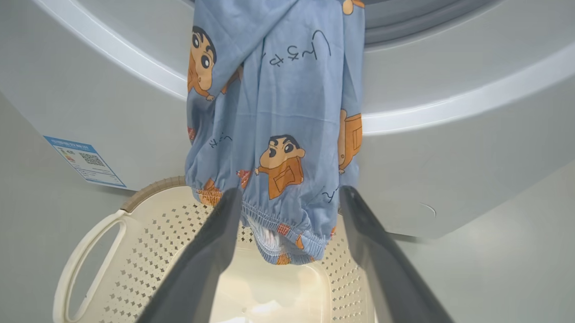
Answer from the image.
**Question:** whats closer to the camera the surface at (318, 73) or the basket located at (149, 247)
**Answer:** The surface at (318, 73) is in front.

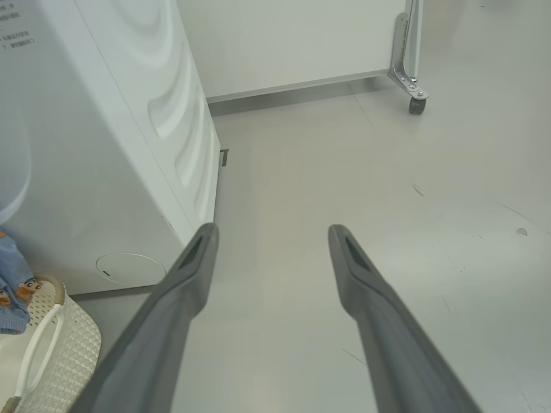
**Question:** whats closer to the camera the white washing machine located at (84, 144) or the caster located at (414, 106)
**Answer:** The white washing machine is in front.

